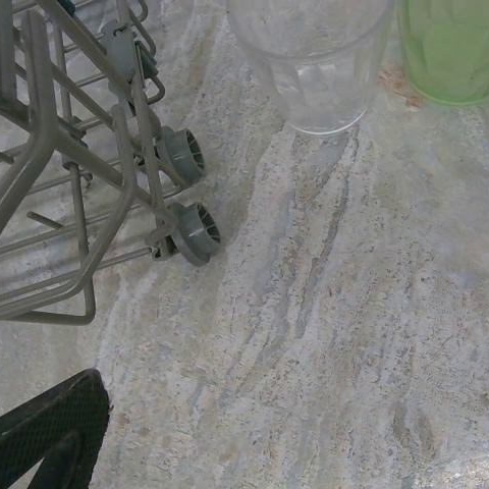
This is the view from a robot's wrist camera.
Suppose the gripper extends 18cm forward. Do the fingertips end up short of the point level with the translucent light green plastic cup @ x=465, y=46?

nope

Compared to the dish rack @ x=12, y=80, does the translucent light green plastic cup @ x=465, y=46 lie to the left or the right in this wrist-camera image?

right

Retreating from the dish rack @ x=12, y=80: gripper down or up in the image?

down

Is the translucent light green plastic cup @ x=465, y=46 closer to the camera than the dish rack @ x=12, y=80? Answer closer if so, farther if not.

farther

